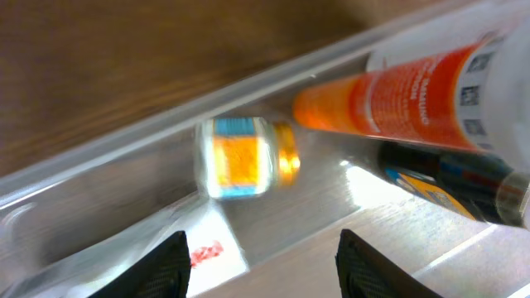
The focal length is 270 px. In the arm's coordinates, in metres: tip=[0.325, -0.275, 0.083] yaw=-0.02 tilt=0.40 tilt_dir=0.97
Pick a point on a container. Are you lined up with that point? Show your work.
Container: pixel (247, 162)
Going straight down, the gripper lands at: (243, 202)
Gap right in the image ≈ 0.002 m
Gap up in the image ≈ 0.022 m
Image right, in the arm's axes = (cos(yaw), sin(yaw)) = (cos(-0.02), sin(-0.02)) = (1.000, -0.020)
Image up, in the arm's axes = (-sin(yaw), cos(yaw)) = (0.020, 1.000)
Move = gap right * image right + gap up * image up = 0.002 * (1.000, -0.020) + 0.022 * (0.020, 1.000) = (0.002, 0.022) m
Goal = tip + move = (0.325, -0.275) + (0.002, 0.022) = (0.327, -0.253) m
Length of the move = sqrt(0.002^2 + 0.022^2) = 0.022 m
Lined up (within 0.02 m)? 0.022 >= 0.02, so no
